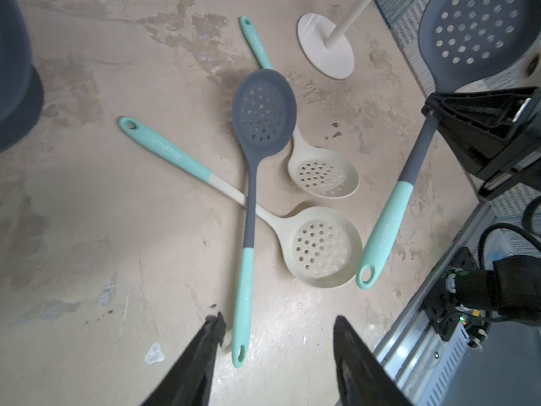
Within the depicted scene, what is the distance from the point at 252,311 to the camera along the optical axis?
0.885ft

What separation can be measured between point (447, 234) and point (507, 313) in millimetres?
171

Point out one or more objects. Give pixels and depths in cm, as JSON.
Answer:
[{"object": "grey skimmer", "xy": [480, 34], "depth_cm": 21.3}]

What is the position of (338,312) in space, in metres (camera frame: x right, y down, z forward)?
(0.095, 0.142, 0.316)

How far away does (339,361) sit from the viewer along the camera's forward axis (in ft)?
0.299

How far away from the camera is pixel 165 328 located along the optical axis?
232 millimetres

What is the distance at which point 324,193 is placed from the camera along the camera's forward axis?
1.042ft

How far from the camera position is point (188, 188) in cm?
27.2

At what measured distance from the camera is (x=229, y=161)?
0.301 metres

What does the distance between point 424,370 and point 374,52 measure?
596 mm

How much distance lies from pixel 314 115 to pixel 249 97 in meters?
0.139

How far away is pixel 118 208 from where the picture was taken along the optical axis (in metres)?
0.239

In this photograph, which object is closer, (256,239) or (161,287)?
(161,287)

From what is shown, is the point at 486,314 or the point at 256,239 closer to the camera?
the point at 256,239

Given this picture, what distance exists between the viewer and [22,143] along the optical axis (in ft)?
0.721

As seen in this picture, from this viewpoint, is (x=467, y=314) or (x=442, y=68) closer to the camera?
(x=442, y=68)

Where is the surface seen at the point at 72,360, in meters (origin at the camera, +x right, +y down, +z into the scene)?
(-0.167, 0.125, 0.201)

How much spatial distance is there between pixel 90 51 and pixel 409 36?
72.2cm
